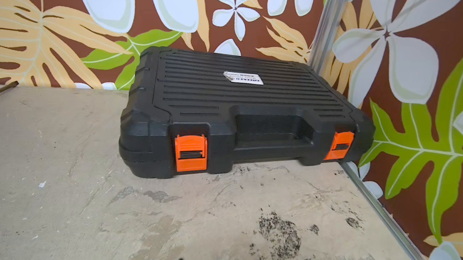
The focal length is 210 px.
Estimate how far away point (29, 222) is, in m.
0.202
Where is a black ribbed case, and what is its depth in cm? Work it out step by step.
Location: (238, 109)
Opposite edges: (121, 112), (363, 112)
Apparent size = 363 − 121 = 242 px
True size ≈ 35.1 cm
Distance from the camera = focal length × true size / apparent size = 210 × 35.1 / 242 = 30.5 cm
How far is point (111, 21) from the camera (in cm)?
37.1
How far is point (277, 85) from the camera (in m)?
0.374
